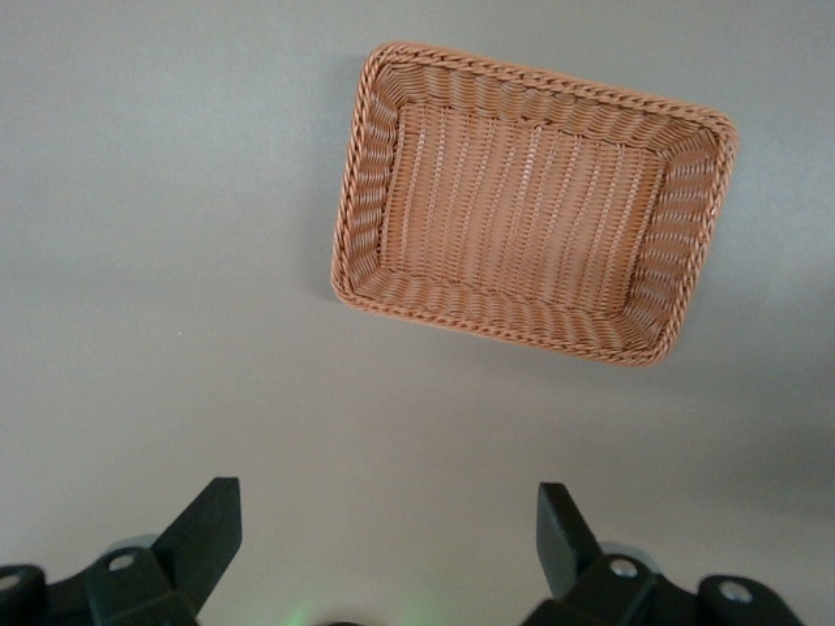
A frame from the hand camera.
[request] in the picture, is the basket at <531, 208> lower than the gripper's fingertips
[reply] no
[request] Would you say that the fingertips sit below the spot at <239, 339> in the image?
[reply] yes
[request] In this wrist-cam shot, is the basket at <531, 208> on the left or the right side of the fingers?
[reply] right
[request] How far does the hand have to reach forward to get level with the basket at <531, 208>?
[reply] 0.375 metres
